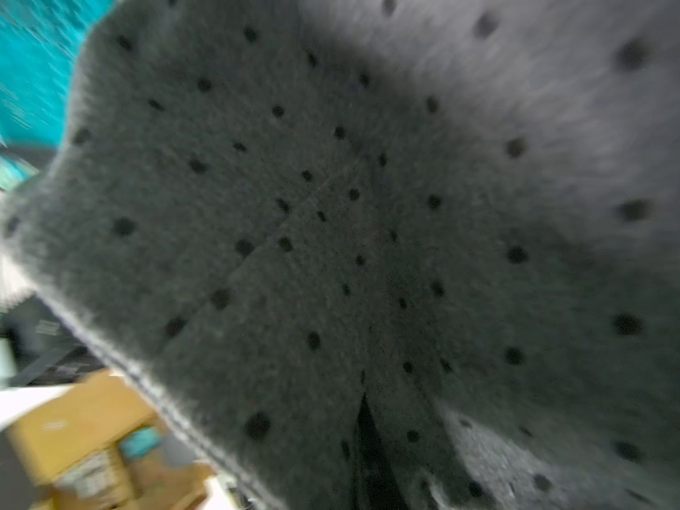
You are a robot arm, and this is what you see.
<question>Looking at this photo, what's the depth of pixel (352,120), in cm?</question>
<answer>Pixel (352,120) sits about 8.8 centimetres away.</answer>
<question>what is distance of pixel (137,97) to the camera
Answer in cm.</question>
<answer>Close to 6.3 centimetres.</answer>
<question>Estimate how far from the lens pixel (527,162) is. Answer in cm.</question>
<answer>Maybe 6.6 centimetres.</answer>
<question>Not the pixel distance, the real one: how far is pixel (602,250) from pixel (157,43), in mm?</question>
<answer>About 112 millimetres.</answer>
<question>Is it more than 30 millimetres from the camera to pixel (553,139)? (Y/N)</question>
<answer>Y</answer>
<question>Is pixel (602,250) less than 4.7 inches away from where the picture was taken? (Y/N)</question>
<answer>Y</answer>
